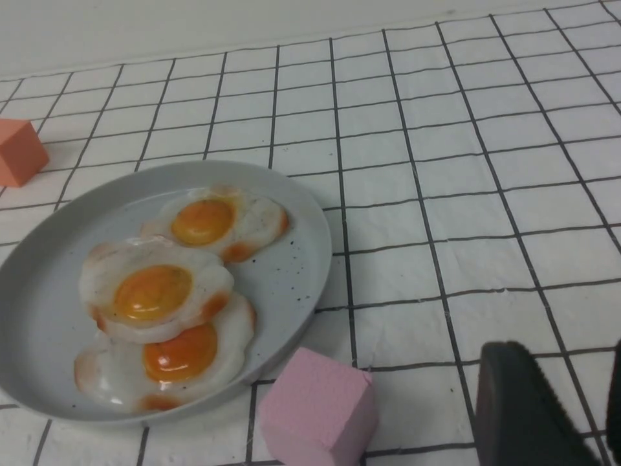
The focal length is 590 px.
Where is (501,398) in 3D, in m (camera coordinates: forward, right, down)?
(0.088, 0.029, 0.025)

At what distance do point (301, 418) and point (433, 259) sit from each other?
5.21 inches

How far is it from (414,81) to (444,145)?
0.300ft

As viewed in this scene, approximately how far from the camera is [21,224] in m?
0.401

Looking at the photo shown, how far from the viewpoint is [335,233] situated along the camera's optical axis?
34.8 centimetres

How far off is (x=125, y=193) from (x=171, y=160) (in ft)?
0.180

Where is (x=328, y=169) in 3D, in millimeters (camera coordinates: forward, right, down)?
(397, 13, -43)

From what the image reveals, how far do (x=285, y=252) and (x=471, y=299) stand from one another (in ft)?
0.354

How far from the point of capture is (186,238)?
0.352 meters

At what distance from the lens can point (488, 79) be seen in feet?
1.477

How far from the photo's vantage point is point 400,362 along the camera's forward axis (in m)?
0.274

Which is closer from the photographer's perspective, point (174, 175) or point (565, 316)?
point (565, 316)

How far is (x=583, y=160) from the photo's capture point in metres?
0.363

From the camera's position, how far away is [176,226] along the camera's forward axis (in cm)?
35.9

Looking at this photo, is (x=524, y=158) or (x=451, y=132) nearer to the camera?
(x=524, y=158)

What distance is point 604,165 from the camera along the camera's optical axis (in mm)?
357

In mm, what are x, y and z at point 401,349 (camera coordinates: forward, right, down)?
(280, 44, 56)

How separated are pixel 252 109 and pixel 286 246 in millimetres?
169

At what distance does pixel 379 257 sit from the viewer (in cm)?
32.7

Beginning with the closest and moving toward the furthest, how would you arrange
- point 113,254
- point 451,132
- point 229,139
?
point 113,254 < point 451,132 < point 229,139

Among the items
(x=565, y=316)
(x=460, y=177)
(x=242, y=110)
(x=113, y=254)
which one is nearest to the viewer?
(x=565, y=316)

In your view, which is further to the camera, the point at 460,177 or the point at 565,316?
the point at 460,177

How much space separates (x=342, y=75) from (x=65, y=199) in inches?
9.27
